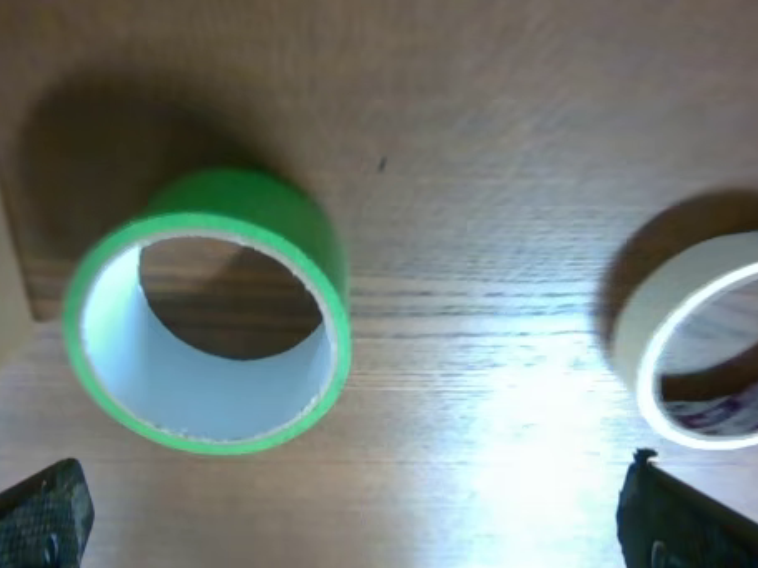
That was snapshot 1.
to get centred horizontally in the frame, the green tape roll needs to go right.
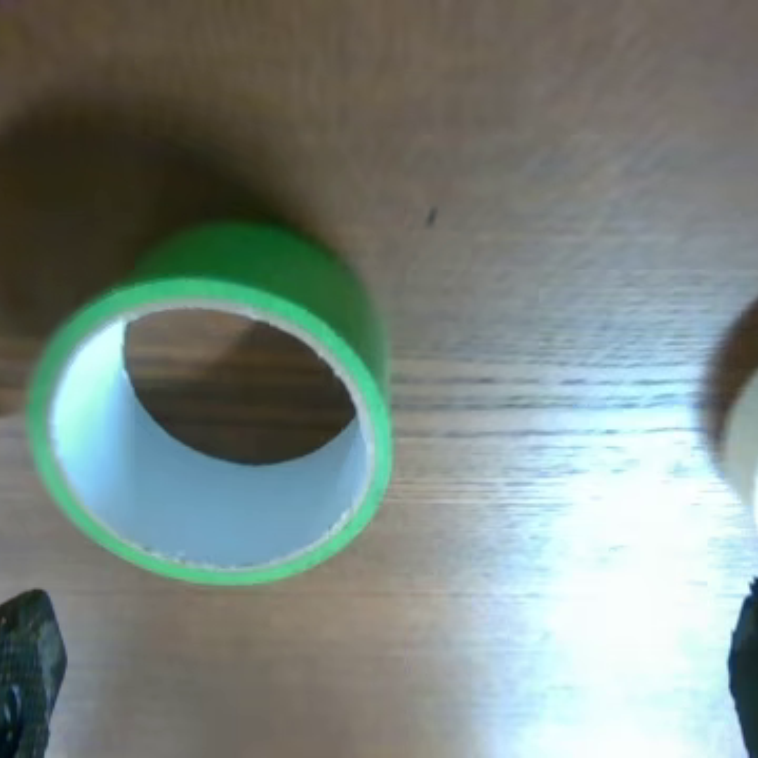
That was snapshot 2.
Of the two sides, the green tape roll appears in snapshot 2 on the left.
